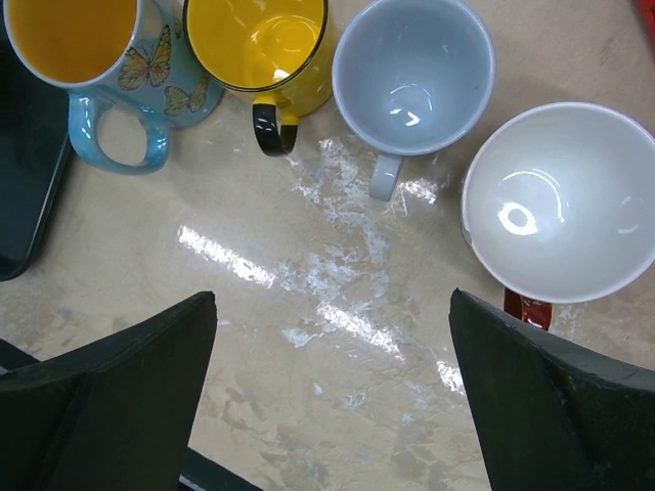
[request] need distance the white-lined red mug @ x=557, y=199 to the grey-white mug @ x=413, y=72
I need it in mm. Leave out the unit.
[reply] 136
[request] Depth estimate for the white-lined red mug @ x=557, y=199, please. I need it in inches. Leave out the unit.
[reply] 11
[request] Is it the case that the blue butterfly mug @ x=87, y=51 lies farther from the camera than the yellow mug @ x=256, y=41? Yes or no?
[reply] No
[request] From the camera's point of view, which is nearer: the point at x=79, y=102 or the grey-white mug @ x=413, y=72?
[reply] point at x=79, y=102
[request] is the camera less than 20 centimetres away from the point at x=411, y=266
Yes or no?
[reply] No
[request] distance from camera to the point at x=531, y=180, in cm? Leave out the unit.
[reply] 29
